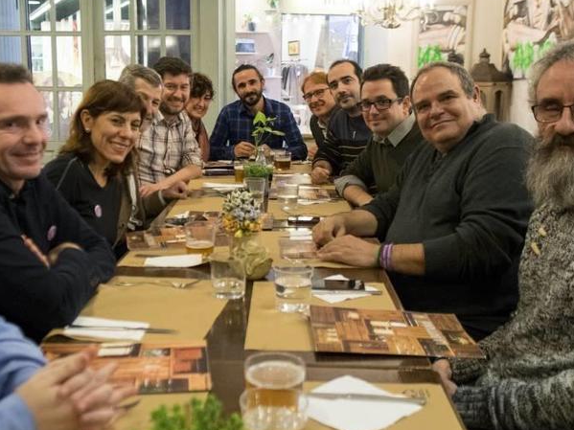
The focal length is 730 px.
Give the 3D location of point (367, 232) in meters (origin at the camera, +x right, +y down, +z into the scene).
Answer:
(0.34, 0.07, 3.07)

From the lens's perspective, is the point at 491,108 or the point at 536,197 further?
the point at 491,108

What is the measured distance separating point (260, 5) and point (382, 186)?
4.17m

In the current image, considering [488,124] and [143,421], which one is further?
[488,124]

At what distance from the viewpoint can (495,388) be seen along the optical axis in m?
1.74

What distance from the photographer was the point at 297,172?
5.10m

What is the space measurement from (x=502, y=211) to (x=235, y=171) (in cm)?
244

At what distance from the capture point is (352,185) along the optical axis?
3.84m

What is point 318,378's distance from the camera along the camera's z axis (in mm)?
1418

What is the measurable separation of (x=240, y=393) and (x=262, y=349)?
9.9 inches

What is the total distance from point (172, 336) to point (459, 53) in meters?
5.56

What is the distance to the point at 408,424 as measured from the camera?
124 cm

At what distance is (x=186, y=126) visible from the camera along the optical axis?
15.7 ft

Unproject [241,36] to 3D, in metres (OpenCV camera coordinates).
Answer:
(-0.47, -1.83, 7.46)

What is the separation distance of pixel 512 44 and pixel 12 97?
5.04 meters

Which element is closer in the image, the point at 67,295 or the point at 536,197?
the point at 67,295

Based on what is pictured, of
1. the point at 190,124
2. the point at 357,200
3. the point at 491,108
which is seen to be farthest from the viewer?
the point at 491,108

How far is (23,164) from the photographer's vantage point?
1.83 metres

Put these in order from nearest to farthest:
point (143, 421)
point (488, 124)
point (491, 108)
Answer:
1. point (143, 421)
2. point (488, 124)
3. point (491, 108)

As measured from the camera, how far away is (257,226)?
2.17 m

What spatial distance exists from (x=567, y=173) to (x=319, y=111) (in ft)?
13.6

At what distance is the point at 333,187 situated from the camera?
434 centimetres

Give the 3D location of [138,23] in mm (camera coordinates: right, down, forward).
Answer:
(-1313, -1695, 6371)
